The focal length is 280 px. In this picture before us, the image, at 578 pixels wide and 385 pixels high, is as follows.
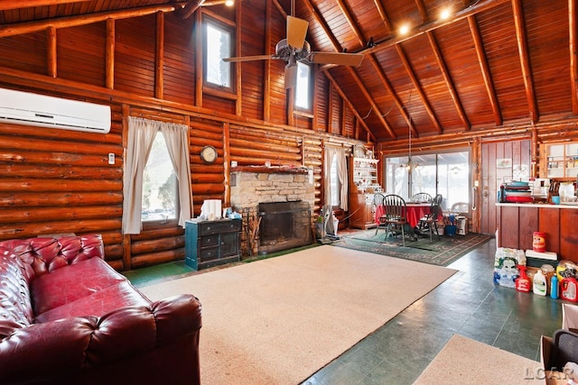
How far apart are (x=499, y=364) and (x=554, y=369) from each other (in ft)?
2.52

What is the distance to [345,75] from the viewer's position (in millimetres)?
8148

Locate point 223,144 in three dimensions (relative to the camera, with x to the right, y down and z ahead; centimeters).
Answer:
(-137, -100, 593)

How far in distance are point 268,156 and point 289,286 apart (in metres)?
3.70

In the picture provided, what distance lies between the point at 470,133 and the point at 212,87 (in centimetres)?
708

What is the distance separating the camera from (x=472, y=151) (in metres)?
8.07

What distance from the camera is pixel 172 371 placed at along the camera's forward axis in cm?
126

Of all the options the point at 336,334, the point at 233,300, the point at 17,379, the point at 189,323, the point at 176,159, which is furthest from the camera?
the point at 176,159

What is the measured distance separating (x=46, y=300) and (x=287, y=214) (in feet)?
15.4

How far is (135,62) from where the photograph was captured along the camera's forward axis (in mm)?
4863

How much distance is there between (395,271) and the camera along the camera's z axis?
443 centimetres

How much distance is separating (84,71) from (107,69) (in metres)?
0.31

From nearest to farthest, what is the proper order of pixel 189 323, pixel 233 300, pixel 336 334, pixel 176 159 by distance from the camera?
pixel 189 323 < pixel 336 334 < pixel 233 300 < pixel 176 159

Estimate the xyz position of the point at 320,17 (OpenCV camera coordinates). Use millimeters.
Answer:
(741, -4165, 6754)

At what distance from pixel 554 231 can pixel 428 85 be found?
197 inches

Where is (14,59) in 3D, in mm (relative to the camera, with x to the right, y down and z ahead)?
(-3699, -1792, 3834)

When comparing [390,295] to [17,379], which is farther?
[390,295]

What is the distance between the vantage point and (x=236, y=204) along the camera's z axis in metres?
5.80

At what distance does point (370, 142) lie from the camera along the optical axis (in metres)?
9.86

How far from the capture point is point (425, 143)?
9.01 meters

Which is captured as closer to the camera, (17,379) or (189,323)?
(17,379)

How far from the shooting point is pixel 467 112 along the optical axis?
775cm
